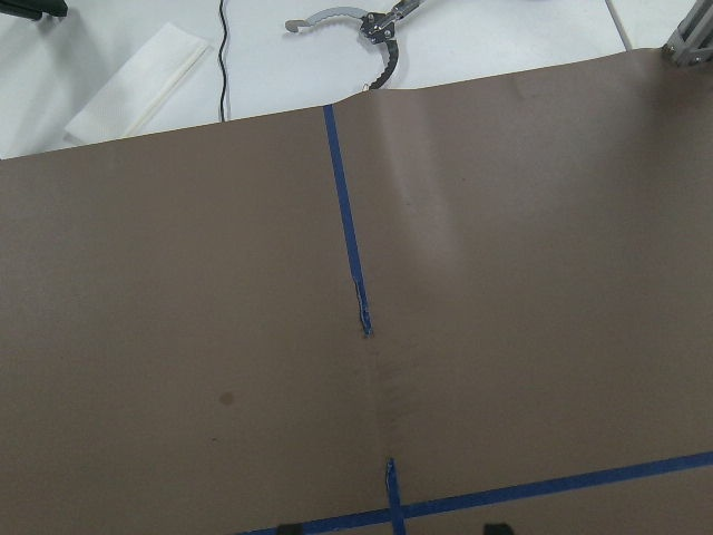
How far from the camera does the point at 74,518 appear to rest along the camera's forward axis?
1.411ft

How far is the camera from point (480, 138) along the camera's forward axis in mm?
528

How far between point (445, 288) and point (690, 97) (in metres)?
0.328

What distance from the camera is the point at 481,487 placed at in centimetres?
42.0

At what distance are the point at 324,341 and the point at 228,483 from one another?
142mm

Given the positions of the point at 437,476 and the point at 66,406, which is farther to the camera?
the point at 66,406

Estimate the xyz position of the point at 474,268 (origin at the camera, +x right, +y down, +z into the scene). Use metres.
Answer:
(0.109, -0.002, 0.483)

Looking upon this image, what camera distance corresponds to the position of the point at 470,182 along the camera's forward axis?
0.512m

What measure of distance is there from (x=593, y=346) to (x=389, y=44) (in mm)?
473

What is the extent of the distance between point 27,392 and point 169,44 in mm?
493

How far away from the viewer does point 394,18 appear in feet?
2.281

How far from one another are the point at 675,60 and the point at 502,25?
0.246 metres

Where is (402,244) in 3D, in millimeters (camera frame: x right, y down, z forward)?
(44, -25, 495)

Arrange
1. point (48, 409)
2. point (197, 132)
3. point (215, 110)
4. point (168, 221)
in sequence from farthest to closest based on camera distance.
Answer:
1. point (215, 110)
2. point (197, 132)
3. point (168, 221)
4. point (48, 409)

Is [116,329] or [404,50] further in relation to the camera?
[404,50]

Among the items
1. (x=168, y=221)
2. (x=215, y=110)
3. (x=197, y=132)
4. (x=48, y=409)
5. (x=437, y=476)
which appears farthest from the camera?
(x=215, y=110)

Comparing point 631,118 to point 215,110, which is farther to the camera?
point 215,110

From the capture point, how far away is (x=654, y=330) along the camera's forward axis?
1.487 ft

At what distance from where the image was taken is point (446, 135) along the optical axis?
53.1 cm

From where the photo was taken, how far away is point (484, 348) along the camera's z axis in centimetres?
45.7

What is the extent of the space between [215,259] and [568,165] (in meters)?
0.358

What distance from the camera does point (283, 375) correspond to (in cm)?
46.0

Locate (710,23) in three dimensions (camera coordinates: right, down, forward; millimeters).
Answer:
(336, -235, 489)
